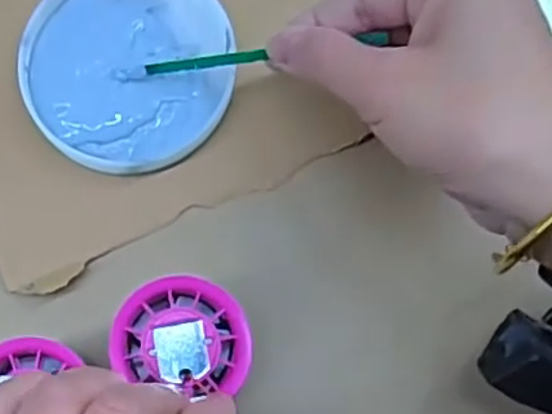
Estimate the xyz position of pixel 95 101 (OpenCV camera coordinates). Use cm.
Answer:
(-8.8, -5.0, 36.7)

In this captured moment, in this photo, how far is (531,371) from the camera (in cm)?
30.3

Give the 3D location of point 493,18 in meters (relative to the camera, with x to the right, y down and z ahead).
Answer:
(0.069, -0.060, 0.279)

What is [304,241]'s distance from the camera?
14.83 inches

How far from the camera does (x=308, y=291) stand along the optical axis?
1.235ft

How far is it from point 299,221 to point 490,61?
132 millimetres

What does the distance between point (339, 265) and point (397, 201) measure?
40mm

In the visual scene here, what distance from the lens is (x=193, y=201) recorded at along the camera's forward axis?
367mm

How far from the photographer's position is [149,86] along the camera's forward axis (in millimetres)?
374

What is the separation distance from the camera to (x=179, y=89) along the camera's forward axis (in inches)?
14.82

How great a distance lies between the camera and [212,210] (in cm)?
36.8

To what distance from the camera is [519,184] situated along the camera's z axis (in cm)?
26.7

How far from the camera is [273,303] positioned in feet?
1.23

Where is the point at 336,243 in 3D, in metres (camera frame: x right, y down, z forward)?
(0.028, 0.019, 0.378)

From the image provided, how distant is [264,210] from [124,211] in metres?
0.07
